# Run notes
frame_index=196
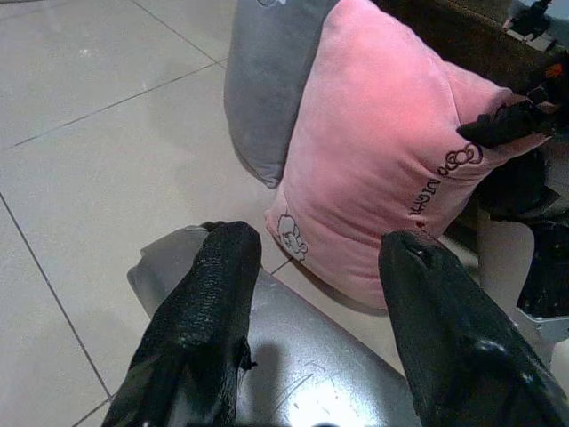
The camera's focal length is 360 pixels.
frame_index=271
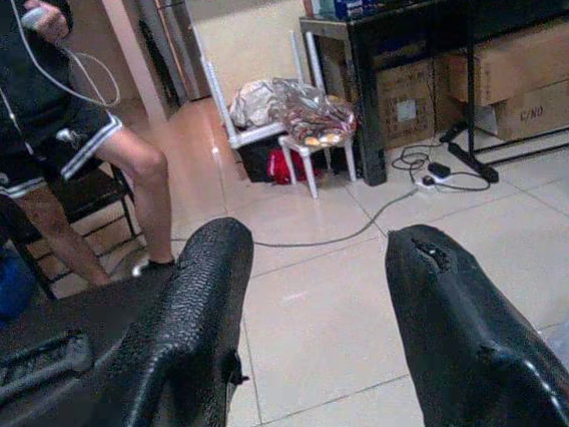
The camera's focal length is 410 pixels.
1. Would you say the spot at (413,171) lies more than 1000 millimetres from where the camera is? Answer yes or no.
Yes
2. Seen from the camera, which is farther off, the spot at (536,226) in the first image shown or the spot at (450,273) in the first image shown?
The spot at (536,226) in the first image shown
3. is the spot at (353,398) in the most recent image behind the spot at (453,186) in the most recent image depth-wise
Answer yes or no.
No
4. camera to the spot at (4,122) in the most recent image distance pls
Roughly 1000 millimetres
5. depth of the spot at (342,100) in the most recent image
Roughly 1698 millimetres
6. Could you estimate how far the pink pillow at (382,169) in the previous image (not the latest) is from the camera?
Roughly 419 millimetres
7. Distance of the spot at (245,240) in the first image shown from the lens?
Roughly 92 millimetres
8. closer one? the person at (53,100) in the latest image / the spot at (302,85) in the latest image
The person at (53,100) in the latest image
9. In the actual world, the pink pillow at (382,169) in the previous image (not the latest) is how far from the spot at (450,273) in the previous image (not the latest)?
Roughly 359 millimetres
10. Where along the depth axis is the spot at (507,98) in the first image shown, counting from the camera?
Roughly 332 millimetres
